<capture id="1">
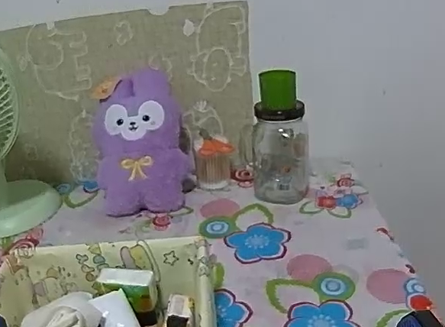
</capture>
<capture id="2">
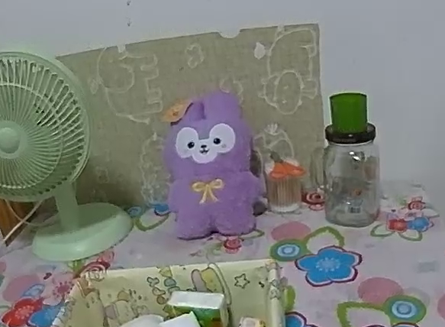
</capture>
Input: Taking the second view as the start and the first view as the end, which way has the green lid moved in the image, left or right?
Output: left
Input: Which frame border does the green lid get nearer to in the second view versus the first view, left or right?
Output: right
